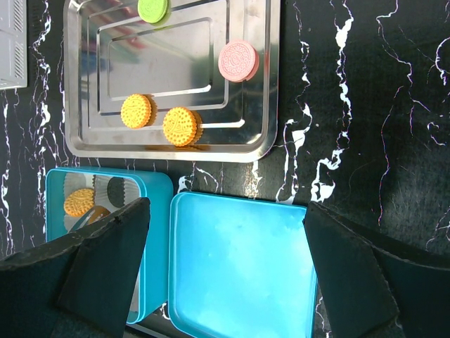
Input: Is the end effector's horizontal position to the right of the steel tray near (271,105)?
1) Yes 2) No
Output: 2) No
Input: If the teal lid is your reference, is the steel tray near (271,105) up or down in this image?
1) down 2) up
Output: 2) up
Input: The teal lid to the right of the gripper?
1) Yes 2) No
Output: 1) Yes
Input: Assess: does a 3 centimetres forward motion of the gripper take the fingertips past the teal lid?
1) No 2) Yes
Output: 1) No
